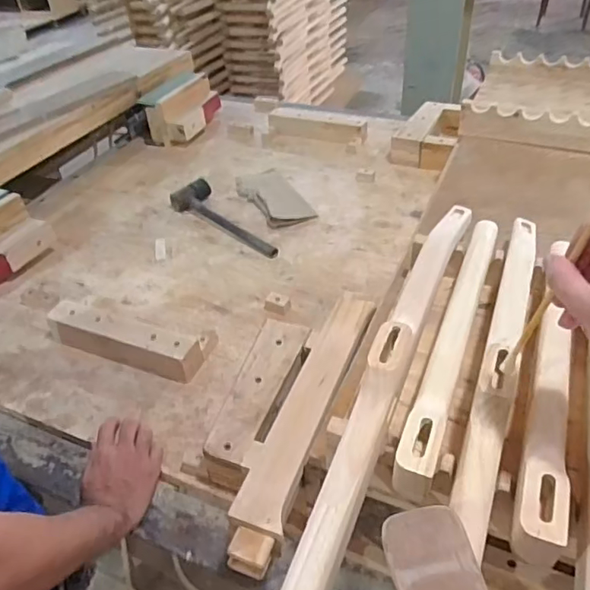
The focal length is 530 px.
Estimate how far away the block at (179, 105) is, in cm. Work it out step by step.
Edges: (149, 138), (218, 94)
Physical size ~ 24.5 cm
Size in pixels = sqrt((218 - 149)**2 + (138 - 94)**2) = 82 px
Distance from the camera = focal length * physical size / size in pixels = 530 * 24.5 / 82 = 158.4 cm
